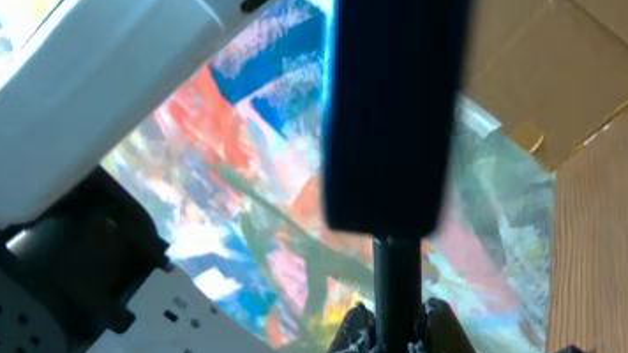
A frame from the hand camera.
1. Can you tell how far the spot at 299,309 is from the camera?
1290mm
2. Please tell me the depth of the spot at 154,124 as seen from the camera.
1134mm
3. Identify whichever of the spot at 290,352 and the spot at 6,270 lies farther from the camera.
The spot at 290,352
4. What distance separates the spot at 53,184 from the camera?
287mm
